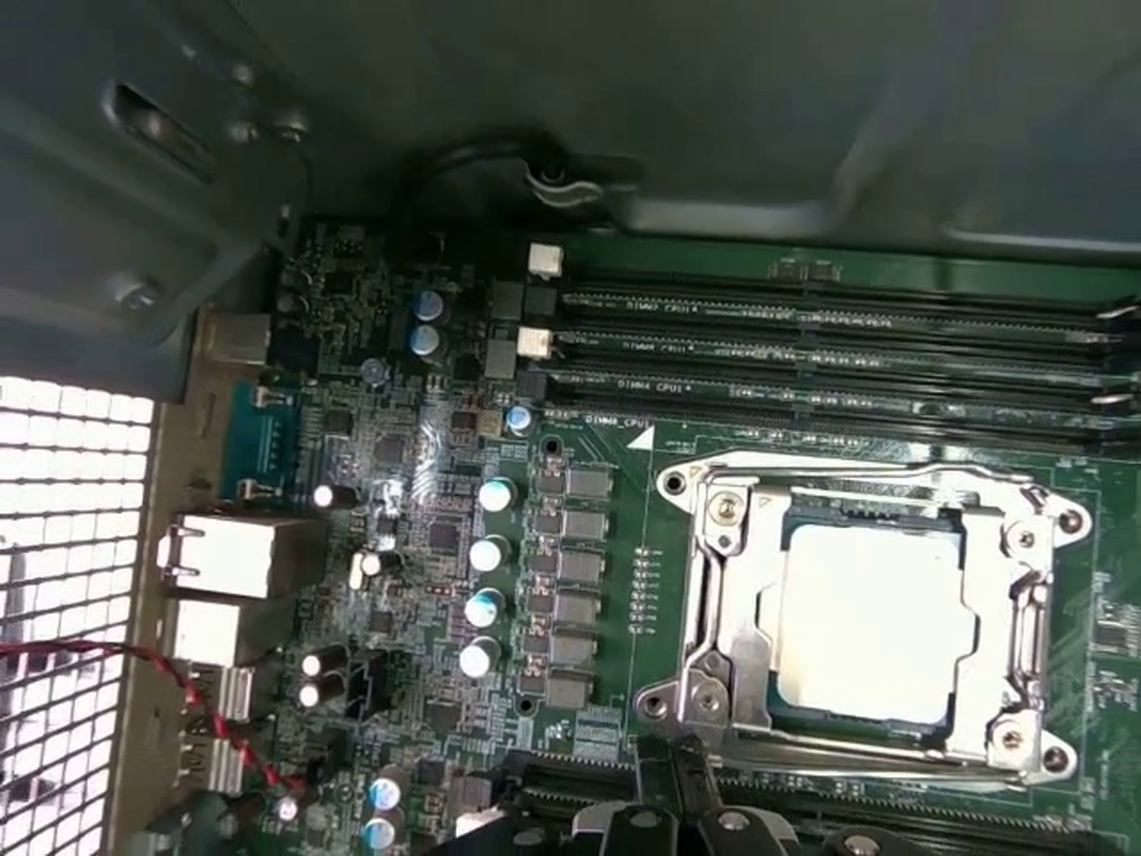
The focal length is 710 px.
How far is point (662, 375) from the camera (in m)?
0.182
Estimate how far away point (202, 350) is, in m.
0.173
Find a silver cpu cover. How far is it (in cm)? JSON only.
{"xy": [869, 598], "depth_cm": 16.7}
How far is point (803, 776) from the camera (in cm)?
17.1
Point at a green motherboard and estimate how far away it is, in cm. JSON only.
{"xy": [382, 419], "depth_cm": 19.2}
